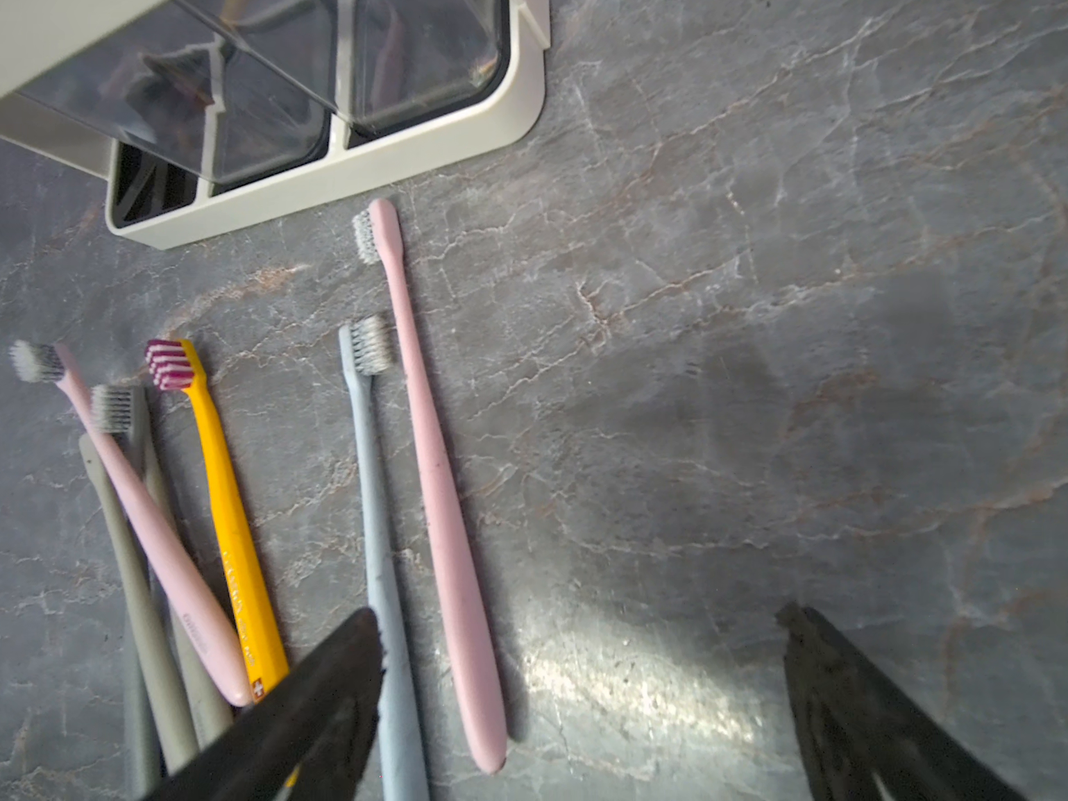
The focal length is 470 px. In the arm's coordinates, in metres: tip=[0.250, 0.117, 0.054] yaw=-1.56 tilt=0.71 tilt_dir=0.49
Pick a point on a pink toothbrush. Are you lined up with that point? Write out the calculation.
Pink toothbrush: at (472, 660)
Going straight down, the gripper lands at: (638, 582)
Error right in the image ≈ -0.049 m
Error up in the image ≈ -0.023 m
Image right, in the arm's axes = (cos(yaw), sin(yaw)) = (cos(-1.56), sin(-1.56)) = (0.011, -1.000)
Image up, in the arm's axes = (-sin(yaw), cos(yaw)) = (1.000, 0.011)
Move = error right · image right + error up · image up = -0.049 · (0.011, -1.000) + (-0.023) · (1.000, 0.011) = (-0.024, 0.049) m
New position = tip + move = (0.250, 0.117) + (-0.024, 0.049) = (0.226, 0.166) m
Distance to move = √((-0.024)² + 0.049²) = 0.055 m
Lined up (within 0.02 m)? 0.055 ≥ 0.02, so no
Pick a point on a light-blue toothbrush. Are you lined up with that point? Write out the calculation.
Light-blue toothbrush: at (366, 345)
Going straight down, the gripper lands at: (638, 582)
Error right in the image ≈ -0.100 m
Error up in the image ≈ 0.070 m
Image right, in the arm's axes = (cos(yaw), sin(yaw)) = (cos(-1.56), sin(-1.56)) = (0.011, -1.000)
Image up, in the arm's axes = (-sin(yaw), cos(yaw)) = (1.000, 0.011)
Move = error right · image right + error up · image up = -0.100 · (0.011, -1.000) + 0.070 · (1.000, 0.011) = (0.069, 0.101) m
New position = tip + move = (0.250, 0.117) + (0.069, 0.101) = (0.319, 0.218) m
Distance to move = √(0.069² + 0.101²) = 0.122 m
Lined up (within 0.02 m)? 0.122 ≥ 0.02, so no
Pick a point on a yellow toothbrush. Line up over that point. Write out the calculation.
Yellow toothbrush: at (171, 357)
Going straight down, the gripper lands at: (638, 582)
Error right in the image ≈ -0.206 m
Error up in the image ≈ 0.071 m
Image right, in the arm's axes = (cos(yaw), sin(yaw)) = (cos(-1.56), sin(-1.56)) = (0.011, -1.000)
Image up, in the arm's axes = (-sin(yaw), cos(yaw)) = (1.000, 0.011)
Move = error right · image right + error up · image up = -0.206 · (0.011, -1.000) + 0.071 · (1.000, 0.011) = (0.069, 0.207) m
New position = tip + move = (0.250, 0.117) + (0.069, 0.207) = (0.319, 0.324) m
Distance to move = √(0.069² + 0.207²) = 0.218 m
Lined up before moving (within 0.02 m)? 0.218 ≥ 0.02, so no
